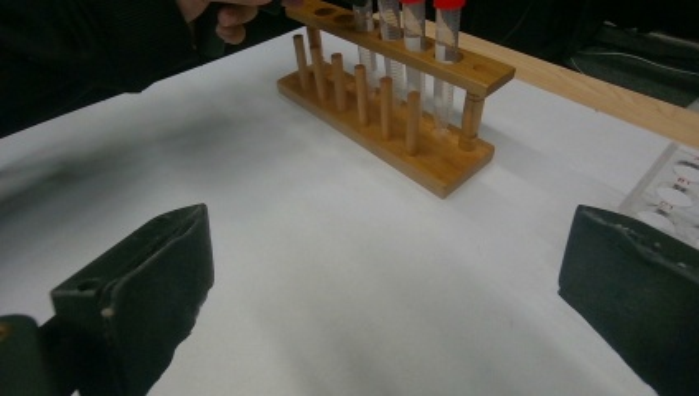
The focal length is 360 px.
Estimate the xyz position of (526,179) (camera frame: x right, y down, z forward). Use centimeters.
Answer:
(14.6, -1.5, 29.4)

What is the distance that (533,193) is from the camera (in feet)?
0.927

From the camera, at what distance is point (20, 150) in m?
0.373

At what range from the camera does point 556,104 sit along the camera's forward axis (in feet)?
1.184

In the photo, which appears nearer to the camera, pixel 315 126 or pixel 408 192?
pixel 408 192

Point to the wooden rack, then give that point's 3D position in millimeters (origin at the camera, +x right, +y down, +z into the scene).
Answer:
(388, 108), at (32, -73, 294)

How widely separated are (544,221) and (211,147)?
303 mm

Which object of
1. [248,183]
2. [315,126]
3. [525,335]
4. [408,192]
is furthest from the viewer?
[315,126]

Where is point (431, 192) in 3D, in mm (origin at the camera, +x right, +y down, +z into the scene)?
(67, -4, 291)

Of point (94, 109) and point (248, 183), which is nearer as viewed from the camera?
point (248, 183)

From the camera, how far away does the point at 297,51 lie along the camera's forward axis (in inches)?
14.03

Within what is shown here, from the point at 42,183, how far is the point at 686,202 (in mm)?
483

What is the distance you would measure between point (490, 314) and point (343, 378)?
9.6cm

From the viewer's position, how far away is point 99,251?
27.3 cm

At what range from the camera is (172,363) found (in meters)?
0.211

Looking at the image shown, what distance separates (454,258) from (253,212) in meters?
0.160

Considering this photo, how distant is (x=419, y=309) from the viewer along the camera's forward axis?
0.736 feet

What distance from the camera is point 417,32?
27.2 centimetres
